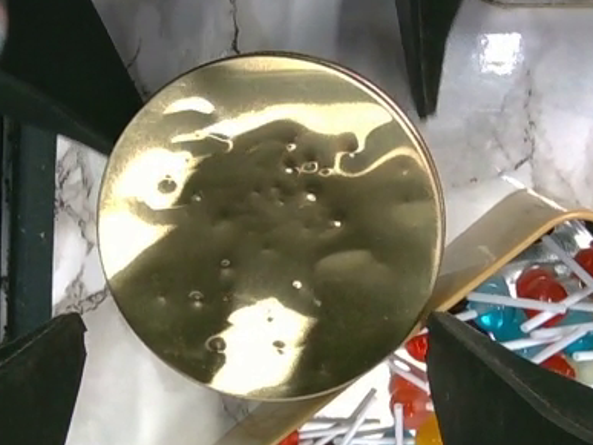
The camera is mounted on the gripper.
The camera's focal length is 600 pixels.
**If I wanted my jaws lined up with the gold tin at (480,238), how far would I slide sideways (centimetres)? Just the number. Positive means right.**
+6.5

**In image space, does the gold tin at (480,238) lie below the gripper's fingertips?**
no

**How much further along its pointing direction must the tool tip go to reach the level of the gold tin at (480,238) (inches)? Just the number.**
1.3

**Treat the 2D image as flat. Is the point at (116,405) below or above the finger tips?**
below

